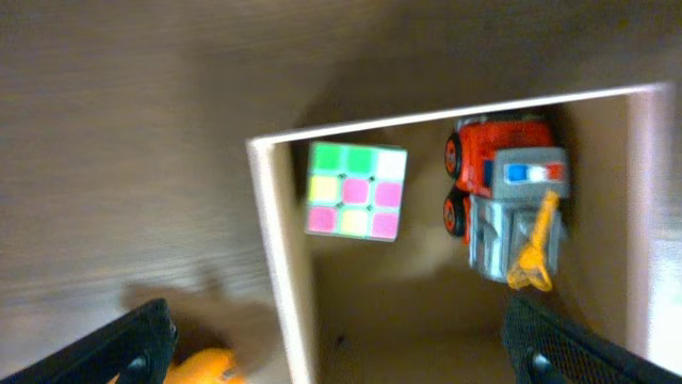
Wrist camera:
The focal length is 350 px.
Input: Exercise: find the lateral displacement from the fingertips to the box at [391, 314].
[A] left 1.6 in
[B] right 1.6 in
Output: [B]
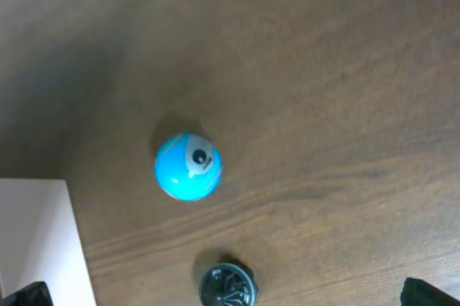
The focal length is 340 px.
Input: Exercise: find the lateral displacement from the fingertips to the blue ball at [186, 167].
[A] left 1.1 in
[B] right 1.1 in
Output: [A]
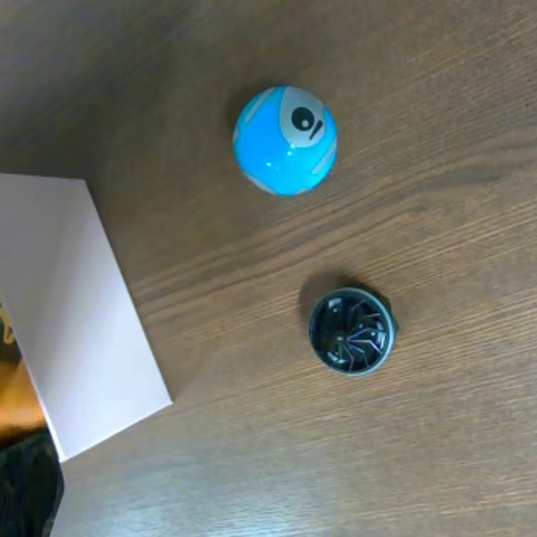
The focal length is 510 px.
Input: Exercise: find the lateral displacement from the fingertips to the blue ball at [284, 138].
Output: Left 0.4 in
